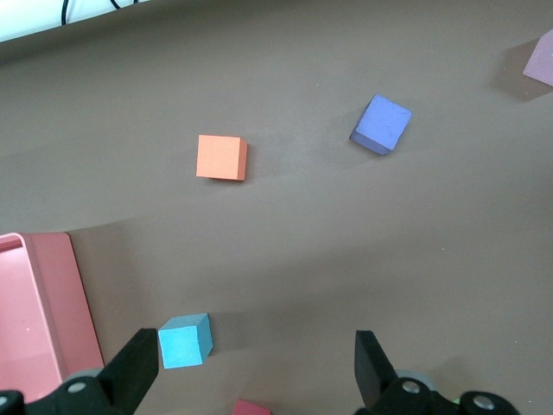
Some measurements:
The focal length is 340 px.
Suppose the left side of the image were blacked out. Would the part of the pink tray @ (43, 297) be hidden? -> yes
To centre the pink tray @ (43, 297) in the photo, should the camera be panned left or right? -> left
